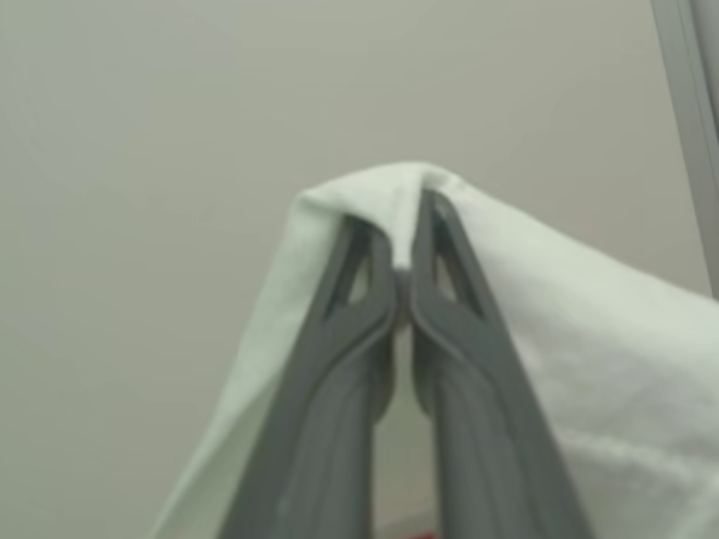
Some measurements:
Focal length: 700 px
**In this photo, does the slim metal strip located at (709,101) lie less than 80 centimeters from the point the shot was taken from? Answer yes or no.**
yes

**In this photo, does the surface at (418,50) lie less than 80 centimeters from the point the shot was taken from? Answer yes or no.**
yes

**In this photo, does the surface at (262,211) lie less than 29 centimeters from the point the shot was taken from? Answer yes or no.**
no

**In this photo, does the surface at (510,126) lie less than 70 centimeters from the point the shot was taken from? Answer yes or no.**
yes

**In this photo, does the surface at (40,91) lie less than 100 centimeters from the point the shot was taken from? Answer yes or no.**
yes

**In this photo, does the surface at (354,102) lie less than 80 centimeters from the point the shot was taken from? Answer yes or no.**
yes

